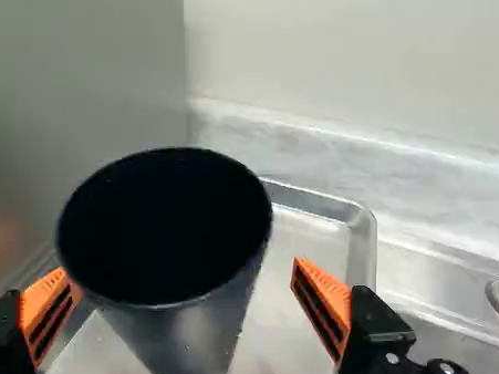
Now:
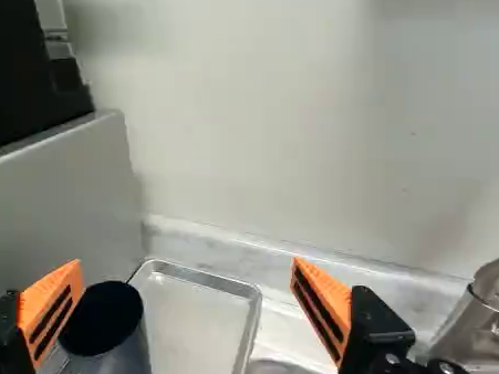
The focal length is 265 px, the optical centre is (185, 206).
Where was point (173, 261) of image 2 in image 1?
hidden
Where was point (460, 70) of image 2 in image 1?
out of view
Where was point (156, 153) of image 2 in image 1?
out of view
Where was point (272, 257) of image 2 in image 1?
[397, 160]
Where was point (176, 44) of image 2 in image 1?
out of view
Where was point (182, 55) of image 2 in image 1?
out of view
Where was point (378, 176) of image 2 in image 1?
out of view
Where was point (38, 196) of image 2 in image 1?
out of view
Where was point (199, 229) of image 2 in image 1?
[274, 118]
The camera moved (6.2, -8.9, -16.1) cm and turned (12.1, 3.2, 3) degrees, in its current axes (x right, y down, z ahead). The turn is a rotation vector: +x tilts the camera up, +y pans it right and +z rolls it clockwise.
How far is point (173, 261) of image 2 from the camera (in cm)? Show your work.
Same point in image 1: hidden, so can't triangulate
Estimated depth: about 55.4 cm
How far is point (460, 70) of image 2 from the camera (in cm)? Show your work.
Same point in image 1: out of view, so can't triangulate
Estimated depth: about 27.9 cm
